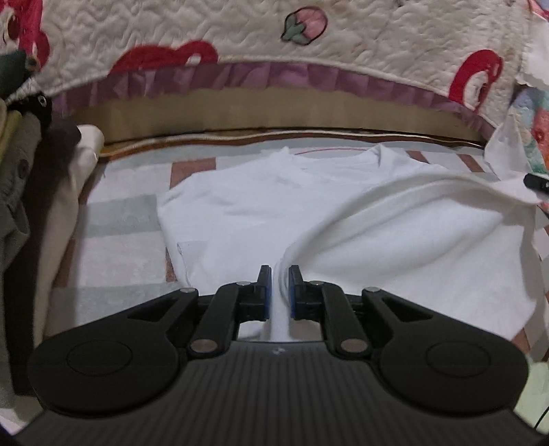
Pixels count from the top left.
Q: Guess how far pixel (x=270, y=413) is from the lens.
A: approx. 3.9 centimetres
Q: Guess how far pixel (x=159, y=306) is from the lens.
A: approx. 8.1 centimetres
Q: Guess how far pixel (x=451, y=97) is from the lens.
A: approx. 41.7 centimetres
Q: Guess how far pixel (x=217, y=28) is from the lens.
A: approx. 29.2 centimetres
